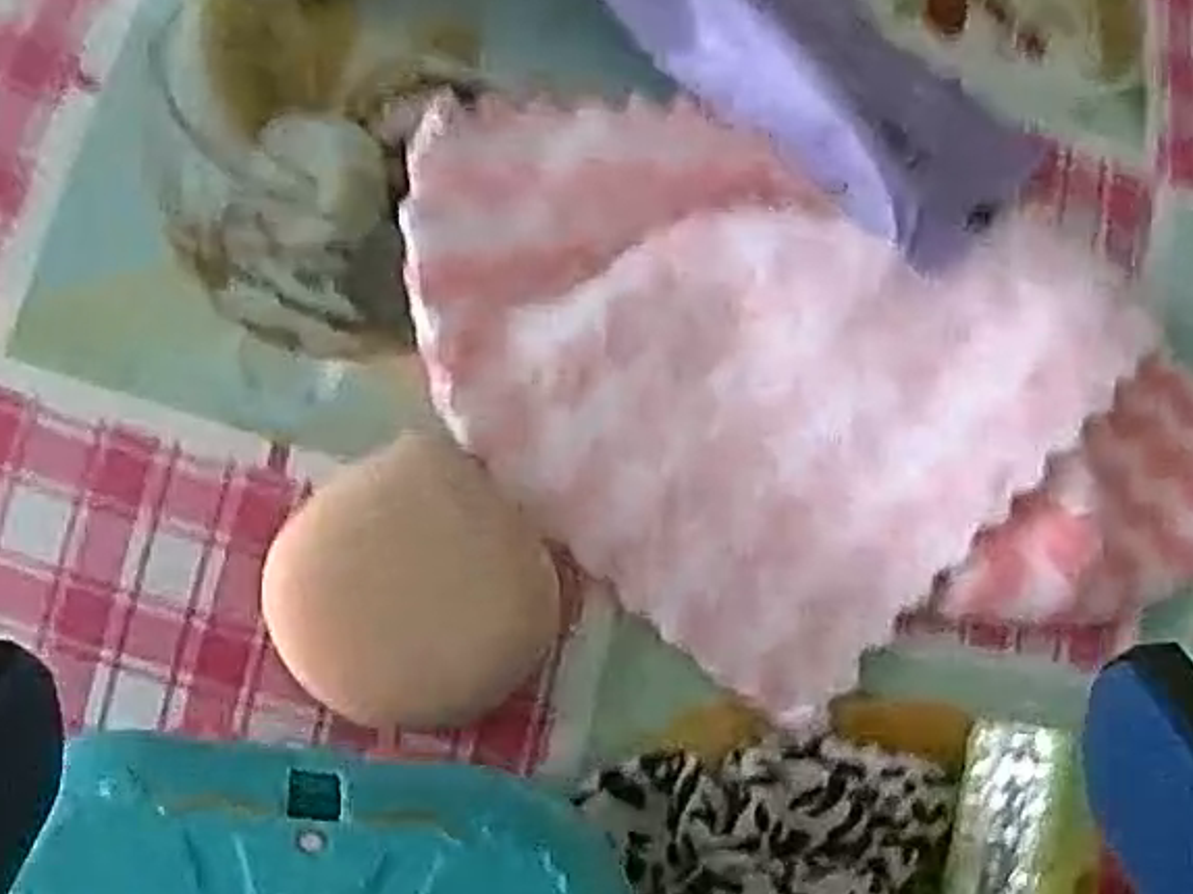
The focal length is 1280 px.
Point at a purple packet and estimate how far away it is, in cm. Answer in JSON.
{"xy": [809, 73], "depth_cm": 22.9}
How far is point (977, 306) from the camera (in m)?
0.235
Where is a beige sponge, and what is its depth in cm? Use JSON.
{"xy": [408, 574], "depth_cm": 21.0}
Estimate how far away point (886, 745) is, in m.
0.239
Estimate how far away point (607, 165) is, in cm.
23.9
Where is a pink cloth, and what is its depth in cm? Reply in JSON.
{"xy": [778, 408], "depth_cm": 24.1}
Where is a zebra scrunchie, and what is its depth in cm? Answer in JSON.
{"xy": [765, 876], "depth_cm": 18.6}
